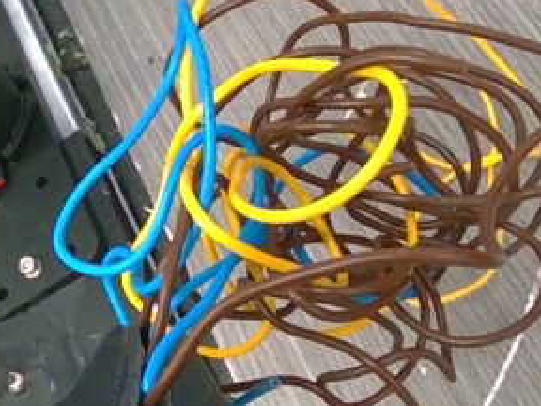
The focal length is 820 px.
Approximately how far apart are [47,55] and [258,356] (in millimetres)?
196

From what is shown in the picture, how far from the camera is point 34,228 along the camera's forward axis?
0.373 metres

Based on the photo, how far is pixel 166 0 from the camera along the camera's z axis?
0.404 meters

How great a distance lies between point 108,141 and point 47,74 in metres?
0.056

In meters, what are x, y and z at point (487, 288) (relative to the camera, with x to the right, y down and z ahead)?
(0.079, 0.032, 0.313)

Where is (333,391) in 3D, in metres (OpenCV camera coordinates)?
(0.023, 0.073, 0.316)

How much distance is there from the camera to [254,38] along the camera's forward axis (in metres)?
0.380

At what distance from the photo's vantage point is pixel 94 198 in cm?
37.6

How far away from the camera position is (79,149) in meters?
0.387

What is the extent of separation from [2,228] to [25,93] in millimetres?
69

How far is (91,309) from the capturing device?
0.360 m

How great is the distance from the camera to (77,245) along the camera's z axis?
14.27 inches

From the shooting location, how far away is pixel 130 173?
38.0 centimetres

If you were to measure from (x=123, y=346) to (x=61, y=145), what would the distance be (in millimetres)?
276

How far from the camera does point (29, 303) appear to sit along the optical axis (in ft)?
1.194

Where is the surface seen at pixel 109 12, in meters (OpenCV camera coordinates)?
(-0.083, -0.097, 0.412)

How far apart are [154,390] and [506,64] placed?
10.49 inches
